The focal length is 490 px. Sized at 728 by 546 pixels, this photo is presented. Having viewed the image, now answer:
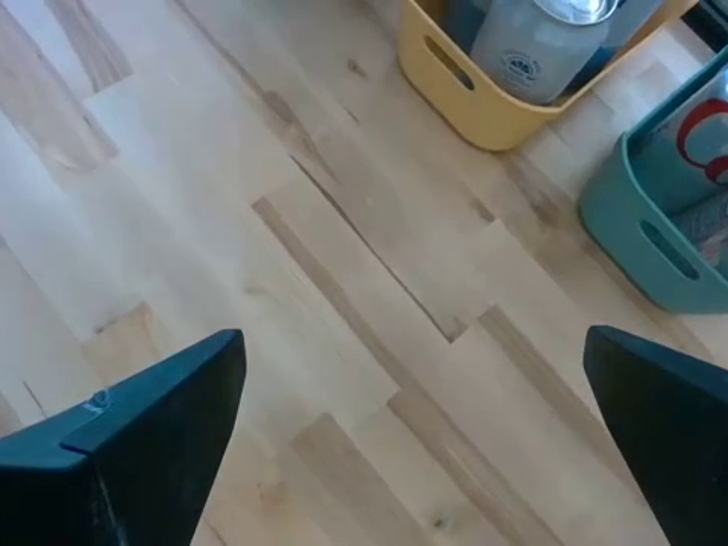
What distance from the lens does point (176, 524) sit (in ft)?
0.261

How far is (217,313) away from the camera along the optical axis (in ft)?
1.012

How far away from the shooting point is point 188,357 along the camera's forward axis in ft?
0.296

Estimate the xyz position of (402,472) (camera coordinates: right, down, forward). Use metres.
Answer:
(0.023, 0.120, 0.296)

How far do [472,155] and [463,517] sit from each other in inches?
9.60

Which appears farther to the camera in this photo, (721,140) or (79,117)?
(79,117)

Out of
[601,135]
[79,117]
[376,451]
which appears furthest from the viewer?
[601,135]

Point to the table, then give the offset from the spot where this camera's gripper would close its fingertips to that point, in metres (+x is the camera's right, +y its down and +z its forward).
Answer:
[278, 273], offset (-0.069, -0.018, 0.211)

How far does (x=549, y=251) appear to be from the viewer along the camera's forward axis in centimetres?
34.7

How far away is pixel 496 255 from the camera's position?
1.120 ft

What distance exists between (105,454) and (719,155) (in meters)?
0.331

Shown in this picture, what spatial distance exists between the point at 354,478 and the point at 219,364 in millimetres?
226

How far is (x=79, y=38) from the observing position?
348 mm

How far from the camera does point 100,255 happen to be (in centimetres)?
31.0

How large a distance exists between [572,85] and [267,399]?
293mm

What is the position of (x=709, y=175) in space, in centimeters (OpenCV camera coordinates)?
(20.8, -5.9, 28.7)

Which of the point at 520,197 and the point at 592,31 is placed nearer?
the point at 592,31

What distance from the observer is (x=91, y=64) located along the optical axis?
1.129 feet
